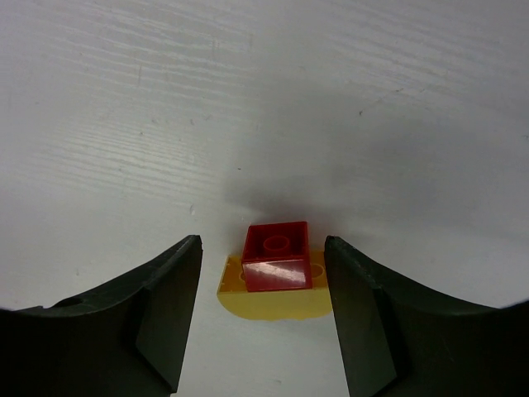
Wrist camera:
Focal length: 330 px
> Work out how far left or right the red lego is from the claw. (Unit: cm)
right: 0.7 centimeters
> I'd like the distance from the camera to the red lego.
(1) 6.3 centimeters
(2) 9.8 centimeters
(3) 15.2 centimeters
3
